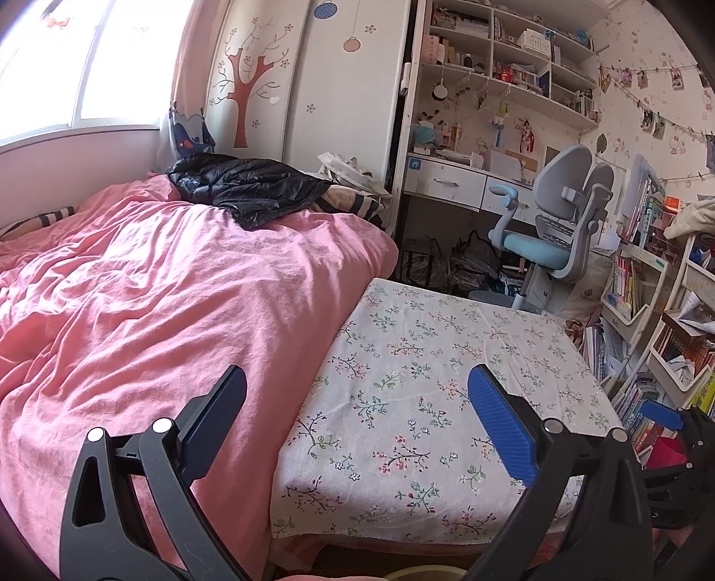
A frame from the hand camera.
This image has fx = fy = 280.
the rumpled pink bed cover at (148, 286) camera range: 38.8 cm
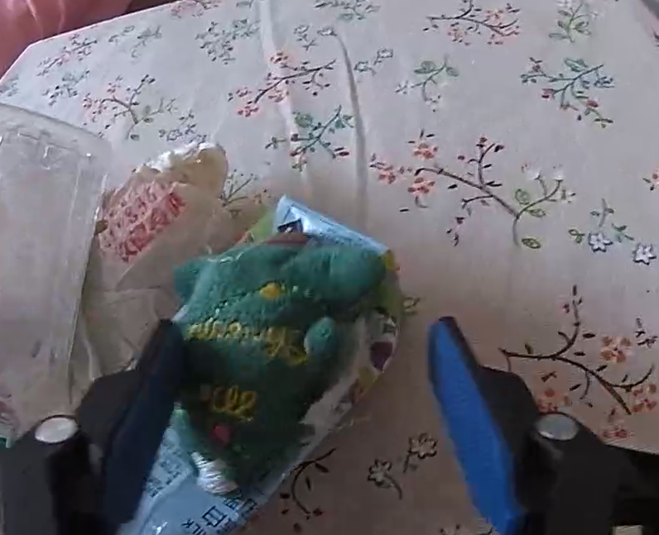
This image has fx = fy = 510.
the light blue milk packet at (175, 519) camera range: 10.9 cm
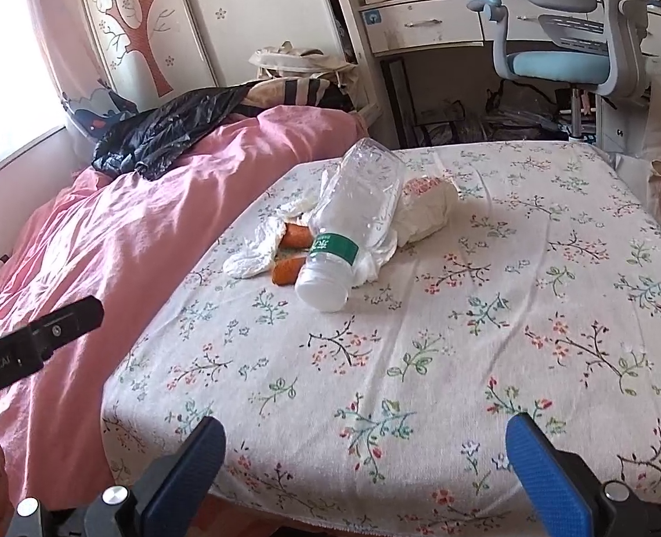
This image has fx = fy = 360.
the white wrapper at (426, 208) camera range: 31.1 cm
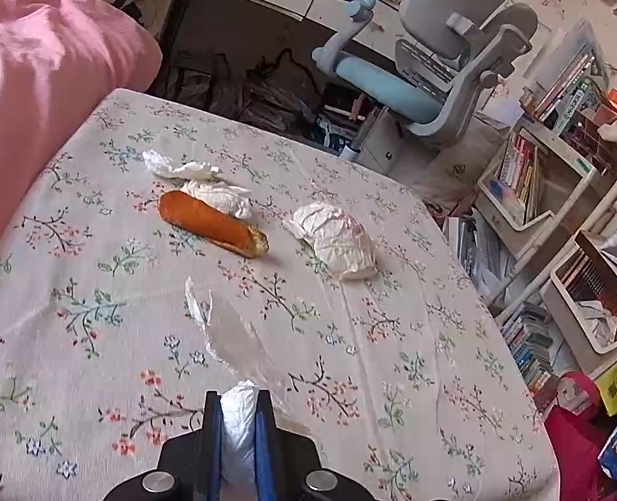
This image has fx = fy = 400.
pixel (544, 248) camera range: 93.9 cm
